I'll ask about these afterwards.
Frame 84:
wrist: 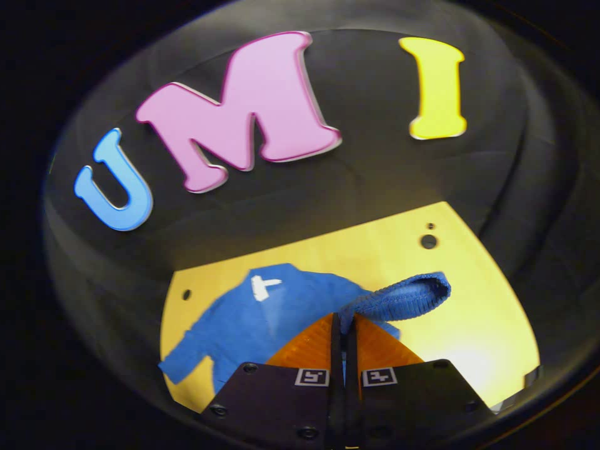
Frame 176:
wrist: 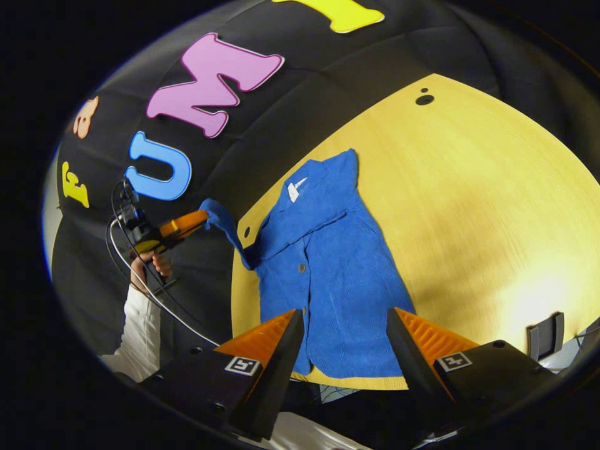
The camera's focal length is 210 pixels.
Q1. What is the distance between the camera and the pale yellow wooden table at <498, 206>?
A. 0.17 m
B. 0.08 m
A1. A. 0.17 m

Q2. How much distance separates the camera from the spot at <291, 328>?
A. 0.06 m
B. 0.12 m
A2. B. 0.12 m

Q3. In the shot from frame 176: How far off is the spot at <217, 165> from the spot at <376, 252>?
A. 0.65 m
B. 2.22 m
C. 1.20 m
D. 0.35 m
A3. A. 0.65 m

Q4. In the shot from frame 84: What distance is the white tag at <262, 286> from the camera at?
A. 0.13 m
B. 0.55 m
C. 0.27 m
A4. B. 0.55 m

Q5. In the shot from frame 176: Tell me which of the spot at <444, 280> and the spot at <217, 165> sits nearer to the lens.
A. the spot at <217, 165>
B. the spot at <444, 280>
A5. B. the spot at <444, 280>

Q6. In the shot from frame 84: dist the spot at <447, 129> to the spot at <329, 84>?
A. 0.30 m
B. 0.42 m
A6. A. 0.30 m

